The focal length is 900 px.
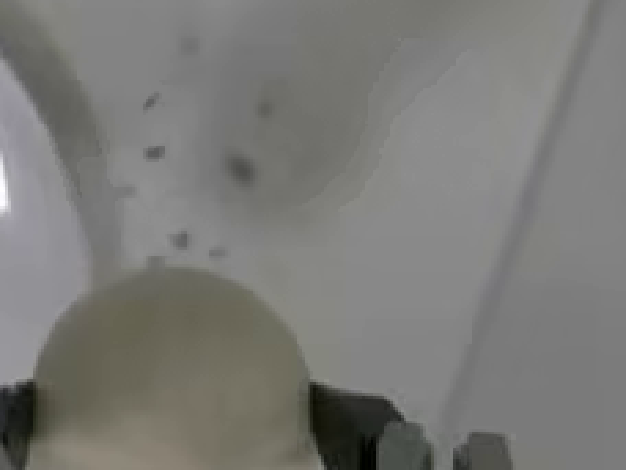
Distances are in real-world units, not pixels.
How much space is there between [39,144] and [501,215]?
23.8 centimetres

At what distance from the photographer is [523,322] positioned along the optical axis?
48.1cm

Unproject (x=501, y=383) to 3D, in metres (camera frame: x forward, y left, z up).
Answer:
(0.481, -0.090, -0.073)

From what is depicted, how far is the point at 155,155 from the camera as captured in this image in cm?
40.8

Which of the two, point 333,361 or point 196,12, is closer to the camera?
point 196,12

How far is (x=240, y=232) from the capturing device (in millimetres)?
436

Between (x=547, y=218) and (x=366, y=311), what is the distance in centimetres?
10.1

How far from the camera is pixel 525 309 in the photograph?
0.481 meters

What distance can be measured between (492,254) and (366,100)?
4.09 inches

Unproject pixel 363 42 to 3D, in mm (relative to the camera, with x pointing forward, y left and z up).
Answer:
(451, -23, 94)

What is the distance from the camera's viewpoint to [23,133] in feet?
1.220

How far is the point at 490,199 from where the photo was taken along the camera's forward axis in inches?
19.00

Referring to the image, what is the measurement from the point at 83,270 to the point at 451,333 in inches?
7.77

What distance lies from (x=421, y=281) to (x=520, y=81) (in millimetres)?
111

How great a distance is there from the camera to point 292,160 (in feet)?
1.460

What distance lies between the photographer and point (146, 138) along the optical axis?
0.405m

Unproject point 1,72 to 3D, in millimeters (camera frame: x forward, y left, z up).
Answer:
(363, 132, 69)

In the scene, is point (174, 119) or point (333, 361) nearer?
point (174, 119)

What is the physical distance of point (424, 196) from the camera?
47.6cm

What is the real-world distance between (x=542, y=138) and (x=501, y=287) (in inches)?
3.02
